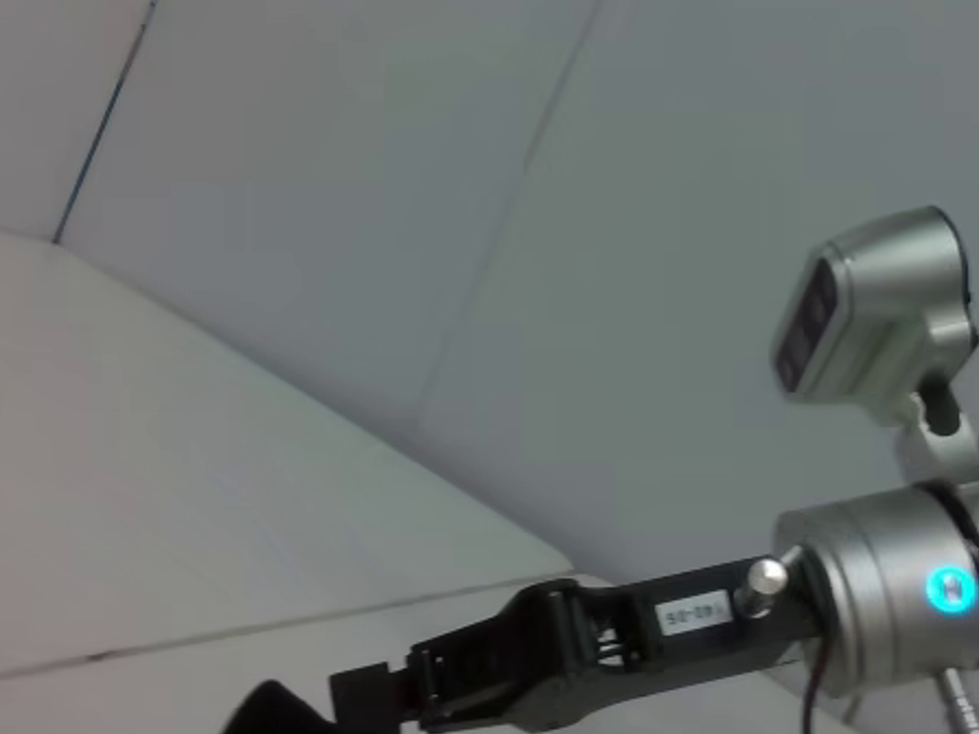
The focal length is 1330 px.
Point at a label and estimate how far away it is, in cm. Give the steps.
Pixel: (690, 614)
Edge pixels: (658, 622), (730, 605)
Span in the image = √((730 - 658)² + (622 - 605)²) = 74 px
True span ≈ 2.2 cm
Depth = focal length · true span / span in the image = 1330 · 2.2 / 74 = 39.5 cm
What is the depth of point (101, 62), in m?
1.136
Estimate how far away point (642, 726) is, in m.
0.697
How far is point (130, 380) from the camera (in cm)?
88.9
